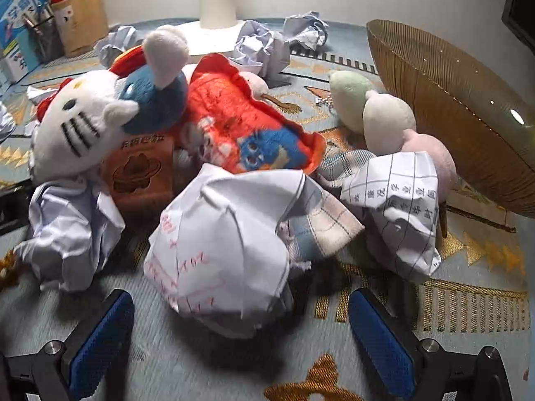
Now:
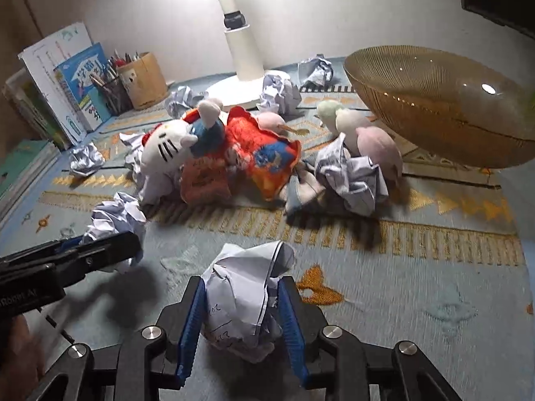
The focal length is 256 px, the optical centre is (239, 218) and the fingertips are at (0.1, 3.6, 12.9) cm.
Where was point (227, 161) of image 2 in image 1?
[181, 144]
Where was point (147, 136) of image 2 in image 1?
[47, 103]
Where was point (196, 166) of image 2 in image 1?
[125, 150]
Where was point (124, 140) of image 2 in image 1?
[33, 100]
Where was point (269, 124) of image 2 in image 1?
[255, 92]
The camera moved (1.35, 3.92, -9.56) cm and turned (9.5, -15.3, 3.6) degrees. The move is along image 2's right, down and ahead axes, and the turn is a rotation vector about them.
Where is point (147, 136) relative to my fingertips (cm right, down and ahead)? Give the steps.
In image 1: (47, 103)
Lens distortion: too large to triangulate
Estimated depth ≈ 22.7 cm
Right of the camera ≈ -8.9 cm
Down from the camera ≈ -8.0 cm
From the fingertips = (right, down, depth) − fingertips = (-8.9, -8.0, 22.7) − (0.1, 3.6, 12.9) = (-9.0, -11.6, 9.8) cm
Would the fingertips close on that exact spot? no
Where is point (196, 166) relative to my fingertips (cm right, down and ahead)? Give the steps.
In image 1: (125, 150)
Lens distortion: large, but it has little effect on this depth
With the camera's turn undone = (125, 150) rotated by (-9.5, 15.3, -3.6) degrees = (199, 202)
Shift in y = 202 − 166 = 36 px
Pixels from centre = 202 − 218 = -16 px
Depth = (focal length × move down − pixels from centre × move ahead) ÷ shift = (256 × 3.92 − (-16) × (-9.56)) ÷ 36 = (1003.52 − 152.96) ÷ 36 = 850.56 ÷ 36 = 23.6 cm
Right of the camera ≈ -4.1 cm
Down from the camera ≈ -4.9 cm
From the fingertips = (right, down, depth) − fingertips = (-4.1, -4.9, 23.6) − (0.1, 3.6, 12.9) = (-4.2, -8.5, 10.7) cm
Would the fingertips close on that exact spot? no
